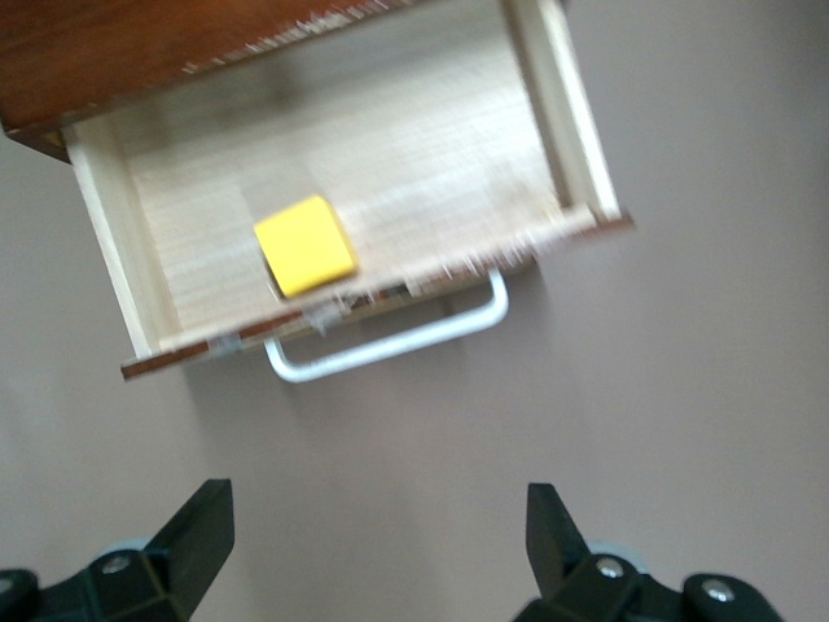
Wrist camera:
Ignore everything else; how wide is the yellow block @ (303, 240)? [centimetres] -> My estimate is 5.3 cm.
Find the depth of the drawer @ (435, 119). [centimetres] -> Somewhere near 36.5 cm.
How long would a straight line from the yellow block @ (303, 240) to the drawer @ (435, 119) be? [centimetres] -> 13.5 cm
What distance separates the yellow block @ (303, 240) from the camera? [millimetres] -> Estimated at 321 mm.
